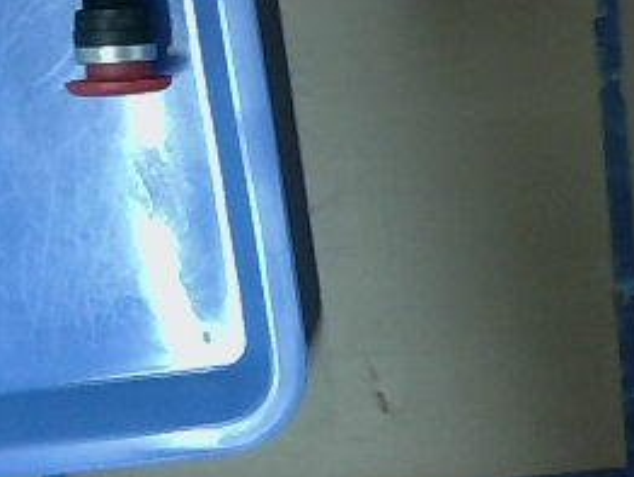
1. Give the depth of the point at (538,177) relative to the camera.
43.5 cm
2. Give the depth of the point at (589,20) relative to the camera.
41.7 cm
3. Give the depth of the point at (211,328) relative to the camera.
45.4 cm
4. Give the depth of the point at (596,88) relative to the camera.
42.4 cm
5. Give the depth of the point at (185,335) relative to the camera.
45.5 cm
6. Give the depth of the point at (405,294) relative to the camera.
44.9 cm
